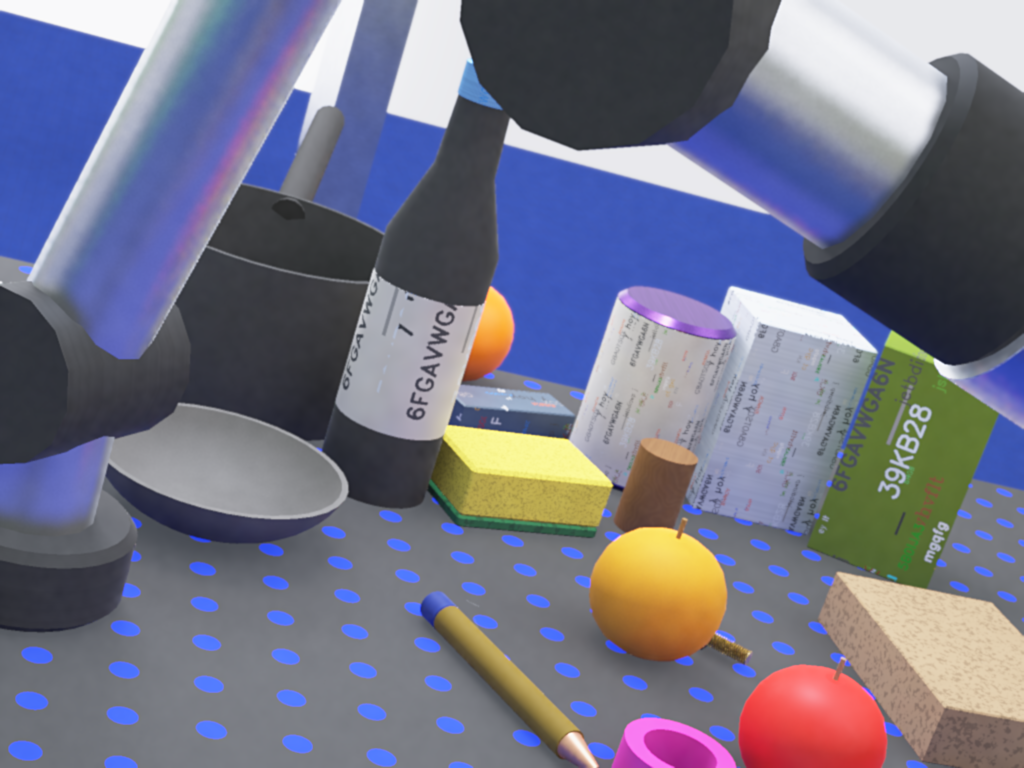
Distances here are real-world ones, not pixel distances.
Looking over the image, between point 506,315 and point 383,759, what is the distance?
488 mm

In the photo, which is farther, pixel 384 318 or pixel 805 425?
pixel 805 425

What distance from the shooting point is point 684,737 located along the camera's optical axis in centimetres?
74.2

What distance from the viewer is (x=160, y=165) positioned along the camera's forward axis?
2.092 ft

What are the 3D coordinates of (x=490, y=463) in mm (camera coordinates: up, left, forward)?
(-42, 11, 930)

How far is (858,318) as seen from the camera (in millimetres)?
4745

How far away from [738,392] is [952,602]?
0.176 m

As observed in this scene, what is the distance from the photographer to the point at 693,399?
103.6cm

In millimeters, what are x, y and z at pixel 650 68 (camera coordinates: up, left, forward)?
(71, -31, 400)

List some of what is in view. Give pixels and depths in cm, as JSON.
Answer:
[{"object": "box", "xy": [511, 412], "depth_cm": 107.0}, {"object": "cylinder", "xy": [655, 486], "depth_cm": 98.0}]

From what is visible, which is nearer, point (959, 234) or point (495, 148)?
point (959, 234)

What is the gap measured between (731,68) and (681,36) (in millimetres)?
15

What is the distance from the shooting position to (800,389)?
104.4 centimetres

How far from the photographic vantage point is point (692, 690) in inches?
32.61

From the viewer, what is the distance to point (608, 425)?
1.043 metres

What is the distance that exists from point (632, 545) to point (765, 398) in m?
0.244

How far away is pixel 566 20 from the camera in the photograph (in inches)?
16.02
